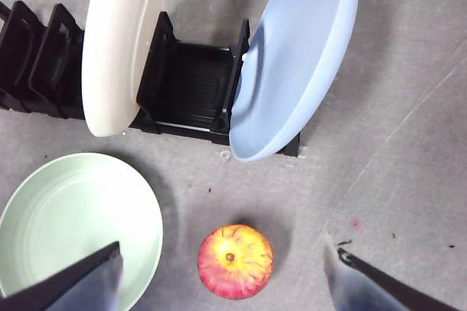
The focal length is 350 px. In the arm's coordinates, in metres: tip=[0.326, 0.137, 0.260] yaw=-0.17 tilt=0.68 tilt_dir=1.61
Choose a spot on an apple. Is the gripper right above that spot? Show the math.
Apple: pixel (236, 254)
Going straight down, the gripper lands at: (257, 272)
Error right in the picture ≈ -0.019 m
Error up in the picture ≈ 0.016 m
Picture right, in the arm's axes = (cos(yaw), sin(yaw)) = (cos(-0.17), sin(-0.17)) = (0.986, -0.169)
Picture up, in the arm's axes = (-sin(yaw), cos(yaw)) = (0.169, 0.986)
Move = error right × picture right + error up × picture up = -0.019 × (0.986, -0.169) + 0.016 × (0.169, 0.986) = (-0.016, 0.019) m
New position = tip + move = (0.326, 0.137) + (-0.016, 0.019) = (0.310, 0.156) m
Distance to move = √((-0.016)² + 0.019²) = 0.025 m
Lined up (within 0.02 m)? 0.025 ≥ 0.02, so no
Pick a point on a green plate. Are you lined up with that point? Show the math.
Green plate: pixel (86, 201)
Going straight down, the gripper lands at: (257, 272)
Error right in the picture ≈ -0.205 m
Error up in the picture ≈ 0.085 m
Picture right, in the arm's axes = (cos(yaw), sin(yaw)) = (cos(-0.17), sin(-0.17)) = (0.986, -0.169)
Picture up, in the arm's axes = (-sin(yaw), cos(yaw)) = (0.169, 0.986)
Move = error right × picture right + error up × picture up = -0.205 × (0.986, -0.169) + 0.085 × (0.169, 0.986) = (-0.188, 0.118) m
New position = tip + move = (0.326, 0.137) + (-0.188, 0.118) = (0.138, 0.255) m
Distance to move = √((-0.188)² + 0.118²) = 0.222 m
Lined up (within 0.02 m)? 0.222 ≥ 0.02, so no
